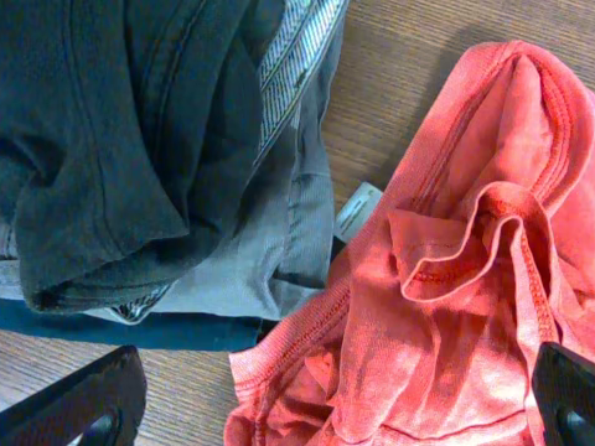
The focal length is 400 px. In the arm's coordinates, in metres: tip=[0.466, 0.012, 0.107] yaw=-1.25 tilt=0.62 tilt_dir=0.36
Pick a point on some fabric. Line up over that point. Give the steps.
Fabric: at (546, 234)
Spot straight below the gripper: (343, 334)
Offset right in the image ≈ 0.081 m
Offset up in the image ≈ 0.041 m
Image right, in the arm's axes = (cos(yaw), sin(yaw)) = (cos(-1.25), sin(-1.25)) = (0.315, -0.949)
Image up, in the arm's axes = (-sin(yaw), cos(yaw)) = (0.949, 0.315)
Move = offset right * image right + offset up * image up = 0.081 * (0.315, -0.949) + 0.041 * (0.949, 0.315) = (0.064, -0.064) m
Target = tip + move = (0.466, 0.012) + (0.064, -0.064) = (0.530, -0.052) m
Distance to move = sqrt(0.064^2 + (-0.064)^2) = 0.091 m
Lined up already (within 0.02 m)? 0.091 >= 0.02, so no
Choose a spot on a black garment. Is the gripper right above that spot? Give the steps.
Black garment: at (102, 97)
Spot straight below the gripper: (343, 334)
Offset right in the image ≈ -0.089 m
Offset up in the image ≈ 0.087 m
Image right, in the arm's axes = (cos(yaw), sin(yaw)) = (cos(-1.25), sin(-1.25)) = (0.315, -0.949)
Image up, in the arm's axes = (-sin(yaw), cos(yaw)) = (0.949, 0.315)
Move = offset right * image right + offset up * image up = -0.089 * (0.315, -0.949) + 0.087 * (0.949, 0.315) = (0.055, 0.112) m
Target = tip + move = (0.466, 0.012) + (0.055, 0.112) = (0.521, 0.124) m
Distance to move = sqrt(0.055^2 + 0.112^2) = 0.125 m
Lined up (within 0.02 m)? 0.125 >= 0.02, so no
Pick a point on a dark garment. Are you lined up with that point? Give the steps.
Dark garment: at (218, 333)
Spot straight below the gripper: (343, 334)
Offset right in the image ≈ -0.057 m
Offset up in the image ≈ -0.002 m
Image right, in the arm's axes = (cos(yaw), sin(yaw)) = (cos(-1.25), sin(-1.25)) = (0.315, -0.949)
Image up, in the arm's axes = (-sin(yaw), cos(yaw)) = (0.949, 0.315)
Move = offset right * image right + offset up * image up = -0.057 * (0.315, -0.949) + (-0.002) * (0.949, 0.315) = (-0.020, 0.053) m
Target = tip + move = (0.466, 0.012) + (-0.020, 0.053) = (0.446, 0.065) m
Distance to move = sqrt((-0.020)^2 + 0.053^2) = 0.057 m
Lined up (within 0.02 m)? 0.057 >= 0.02, so no
